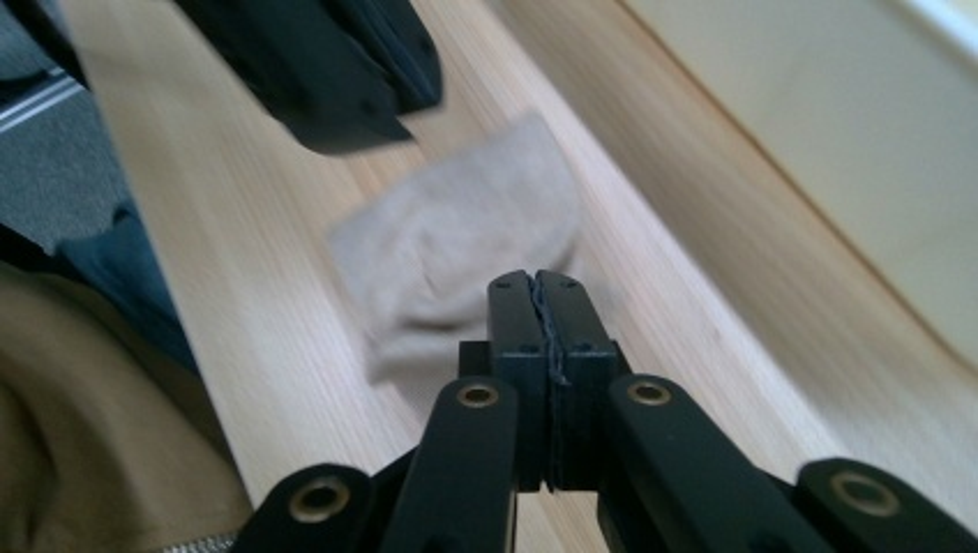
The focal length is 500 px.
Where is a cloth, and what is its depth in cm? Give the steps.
Location: (476, 220)
Opposite edges: (362, 328), (572, 177)
Size in the image = √((572 − 362)² + (328 − 177)²) = 259 px
Real size ≈ 9.4 cm
Distance = focal length × real size / size in the image = 500 × 9.4 / 259 = 18.1 cm
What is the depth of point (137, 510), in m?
0.180
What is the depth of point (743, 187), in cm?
17.7
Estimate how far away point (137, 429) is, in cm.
19.0
